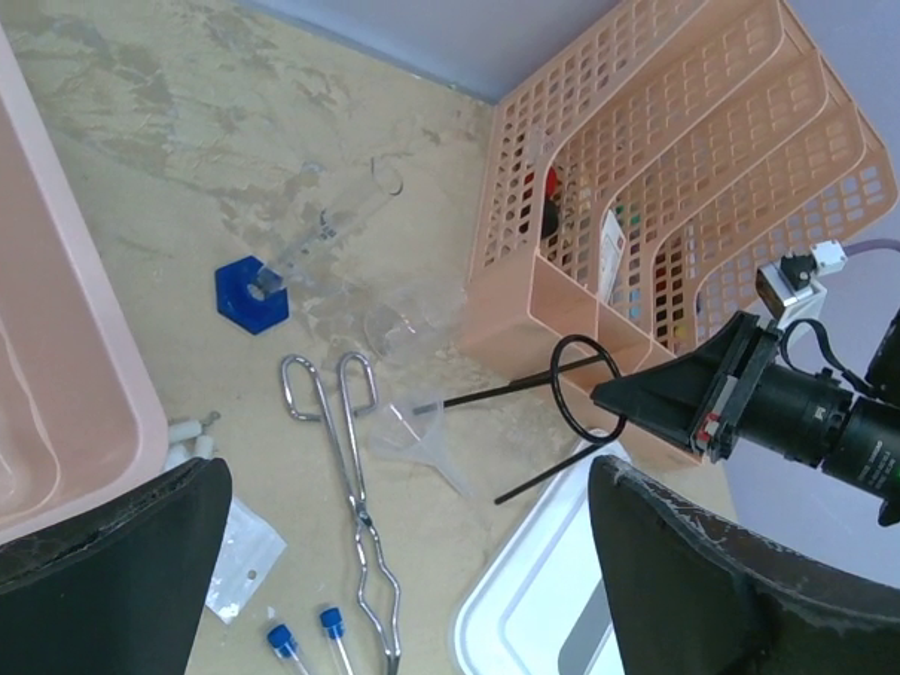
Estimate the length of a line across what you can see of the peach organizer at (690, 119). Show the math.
Physical size ≈ 41.0 cm
Edges: (467, 307), (824, 59)
Apparent size = √((824 - 467)² + (307 - 59)²) = 435 px
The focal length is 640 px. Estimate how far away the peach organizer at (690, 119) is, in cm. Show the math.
Distance = focal length × physical size / apparent size = 640 × 41.0 / 435 = 60.3 cm
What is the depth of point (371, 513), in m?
0.459
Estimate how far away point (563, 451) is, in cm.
61.4
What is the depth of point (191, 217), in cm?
43.6
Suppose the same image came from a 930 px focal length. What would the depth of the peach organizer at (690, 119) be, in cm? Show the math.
Distance = focal length × physical size / apparent size = 930 × 41.0 / 435 = 87.7 cm
